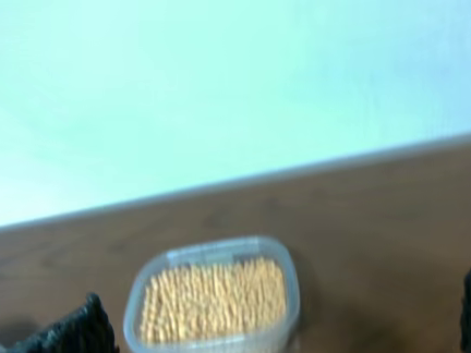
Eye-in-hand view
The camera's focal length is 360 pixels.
Prompt: Tell me if the bowl at <242, 349> is further right than the fingers. Write 1 for yes and 0 for no.
Response: 0

Prompt: Distance from the jaw tips to the bowl at <242, 349> along the approach axis?
Response: 13.8 centimetres

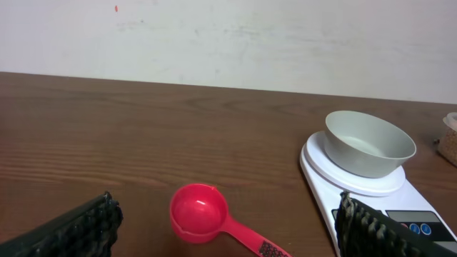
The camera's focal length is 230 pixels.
Prompt: Tell me if the bowl at <355, 131> is further right than the fingers. Write 1 for yes and 0 for no.
Response: 1

Prompt: Distance from the jaw tips to the scale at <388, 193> along the approach axis?
Response: 16.4 centimetres

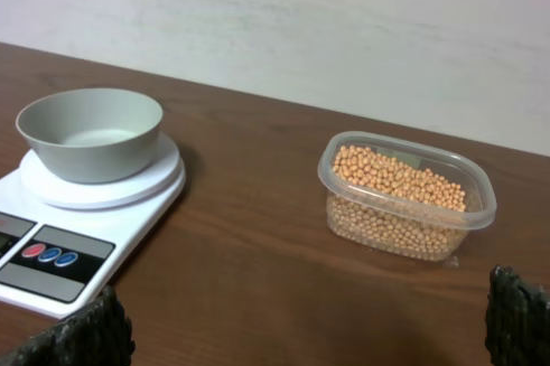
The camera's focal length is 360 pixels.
Prompt: Tell me if the bowl at <89, 128> is further right than the fingers. Write 1 for yes and 0 for no.
Response: 0

Prompt: Distance from the jaw tips to the bowl at <89, 128> along the approach axis?
Response: 29.8 centimetres

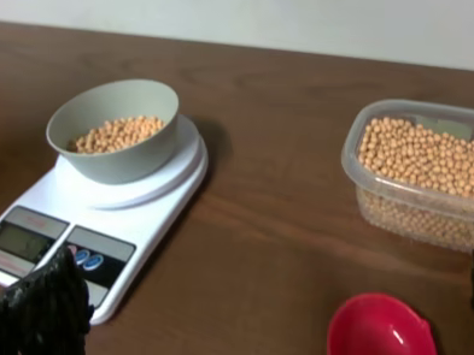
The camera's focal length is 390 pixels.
Prompt: Tell me if the display is further right than the fingers. Write 1 for yes and 0 for no.
Response: 0

Prompt: Distance from the jaw tips to the bowl at <130, 98> along the approach axis?
Response: 31.8 centimetres

